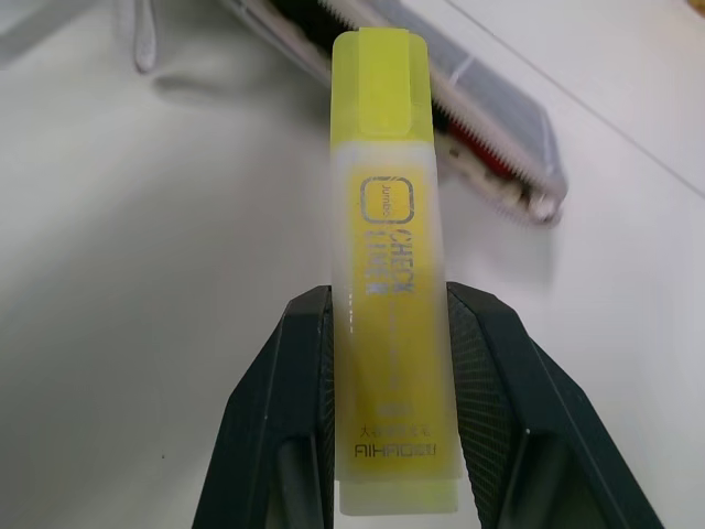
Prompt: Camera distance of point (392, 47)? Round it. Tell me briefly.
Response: Looks like 11 cm.

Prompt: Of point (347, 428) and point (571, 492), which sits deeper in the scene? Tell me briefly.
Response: It's point (347, 428).

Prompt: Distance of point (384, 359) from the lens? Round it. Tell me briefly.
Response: 8 cm.

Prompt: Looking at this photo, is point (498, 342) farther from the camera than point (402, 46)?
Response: No.

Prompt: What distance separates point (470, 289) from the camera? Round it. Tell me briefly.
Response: It's 9 cm away.

